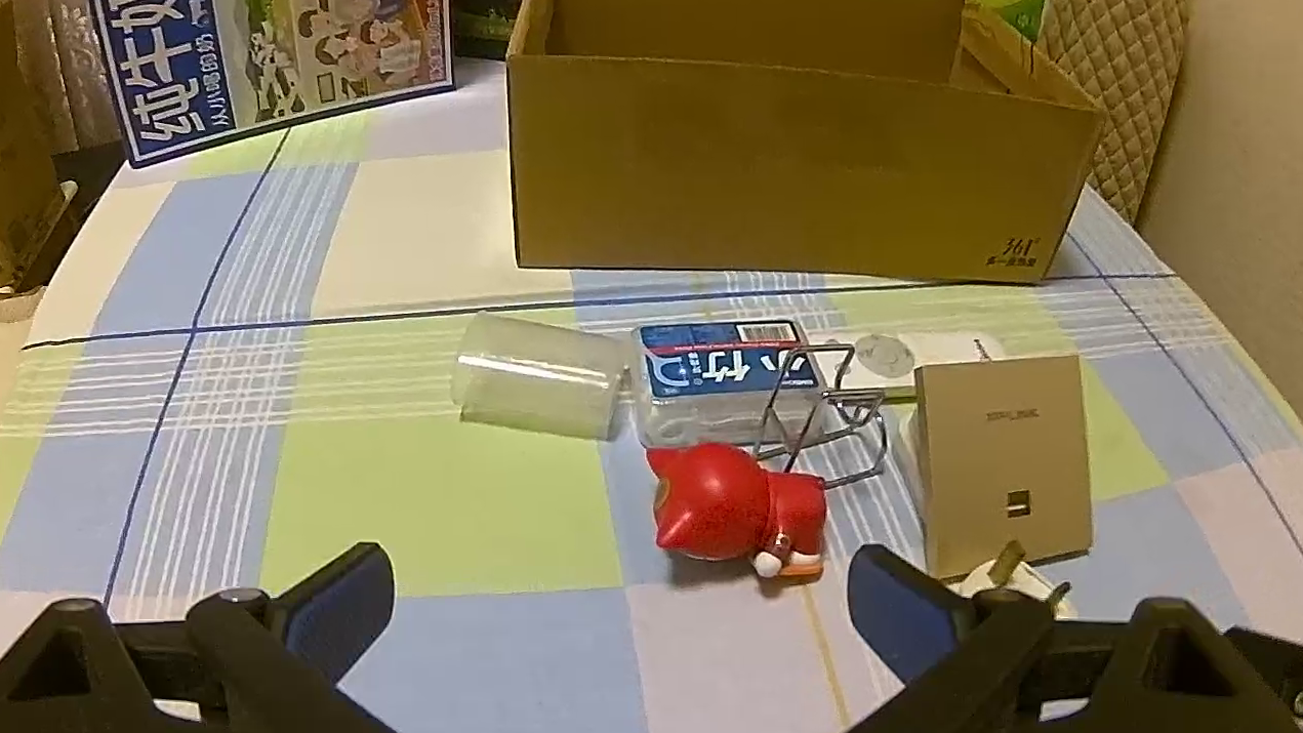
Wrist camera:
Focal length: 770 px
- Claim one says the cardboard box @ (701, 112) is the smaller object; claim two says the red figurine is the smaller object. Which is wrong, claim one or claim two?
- claim one
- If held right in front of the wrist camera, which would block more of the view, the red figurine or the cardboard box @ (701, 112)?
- the cardboard box
